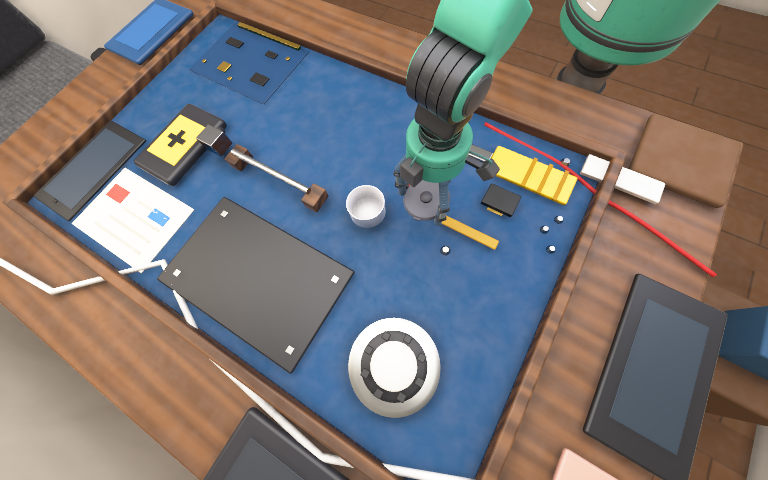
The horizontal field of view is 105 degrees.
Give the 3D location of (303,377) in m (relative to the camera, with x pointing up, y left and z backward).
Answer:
(-0.295, 0.173, -0.640)

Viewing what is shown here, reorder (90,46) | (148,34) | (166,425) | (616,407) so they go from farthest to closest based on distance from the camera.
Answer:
(90,46), (148,34), (166,425), (616,407)

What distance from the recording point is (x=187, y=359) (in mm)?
678

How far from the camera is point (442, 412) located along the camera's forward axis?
0.600 metres

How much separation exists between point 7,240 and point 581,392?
1480 mm

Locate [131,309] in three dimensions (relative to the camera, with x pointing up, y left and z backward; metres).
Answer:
(-0.170, 0.616, -0.727)

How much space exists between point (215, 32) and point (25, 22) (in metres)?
1.116

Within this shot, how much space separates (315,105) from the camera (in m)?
0.889

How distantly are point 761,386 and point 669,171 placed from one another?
31.54 inches

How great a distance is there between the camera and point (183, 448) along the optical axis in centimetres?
61.8

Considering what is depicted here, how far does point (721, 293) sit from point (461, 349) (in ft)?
3.458

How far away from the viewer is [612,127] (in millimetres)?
800

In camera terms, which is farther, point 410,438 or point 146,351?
point 146,351

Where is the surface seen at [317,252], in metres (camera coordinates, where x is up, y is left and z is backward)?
(-0.030, 0.161, -0.722)

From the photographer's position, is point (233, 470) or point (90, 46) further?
point (90, 46)

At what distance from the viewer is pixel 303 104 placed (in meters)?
0.893

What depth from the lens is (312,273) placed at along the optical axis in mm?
706

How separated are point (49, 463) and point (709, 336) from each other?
1776mm

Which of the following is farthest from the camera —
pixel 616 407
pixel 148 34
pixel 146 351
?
pixel 148 34

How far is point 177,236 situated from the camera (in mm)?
775

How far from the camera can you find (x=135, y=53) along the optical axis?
1005 millimetres

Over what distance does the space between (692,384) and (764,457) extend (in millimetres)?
1080
